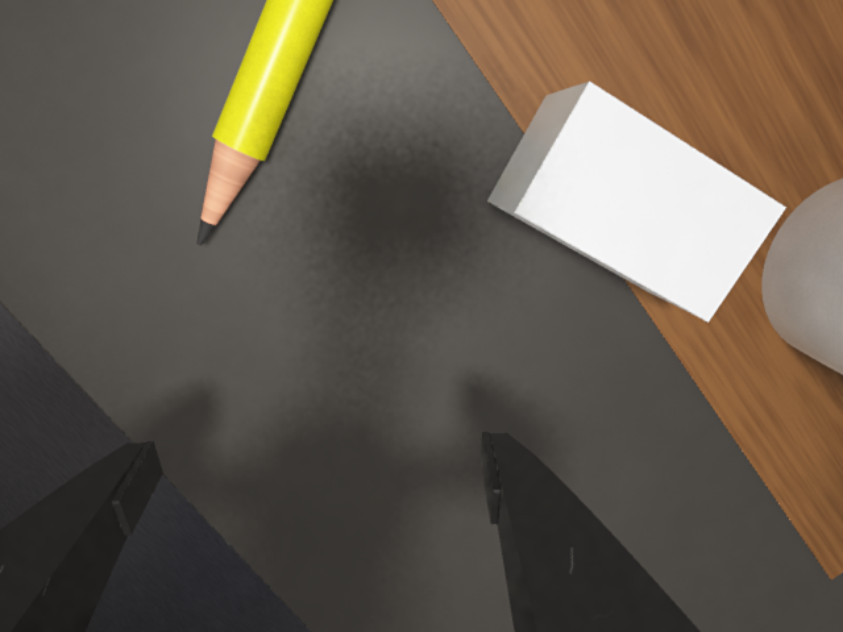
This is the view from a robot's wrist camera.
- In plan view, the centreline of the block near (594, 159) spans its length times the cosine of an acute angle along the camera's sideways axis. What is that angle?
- 29 deg
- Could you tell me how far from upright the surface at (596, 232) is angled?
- 90 deg
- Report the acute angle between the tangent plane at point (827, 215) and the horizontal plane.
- 87 deg
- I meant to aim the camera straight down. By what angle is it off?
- 17 deg
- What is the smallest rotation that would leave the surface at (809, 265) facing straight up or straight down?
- 87 deg
